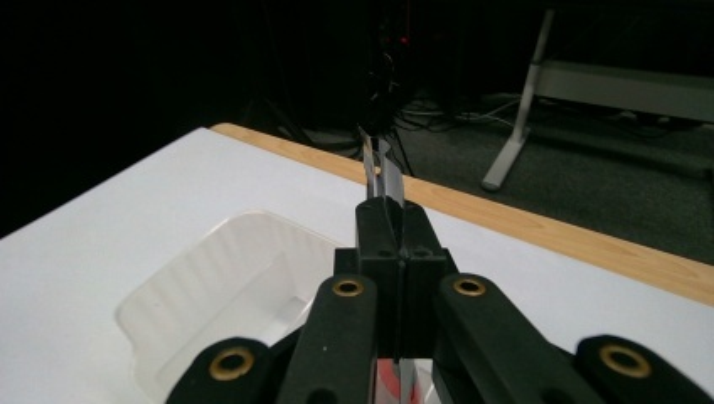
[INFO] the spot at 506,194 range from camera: 5 ft
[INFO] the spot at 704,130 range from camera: 6 ft
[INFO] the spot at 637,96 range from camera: 4 ft
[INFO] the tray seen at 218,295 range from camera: 1 ft
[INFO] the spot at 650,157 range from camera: 5 ft
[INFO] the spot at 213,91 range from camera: 4 ft
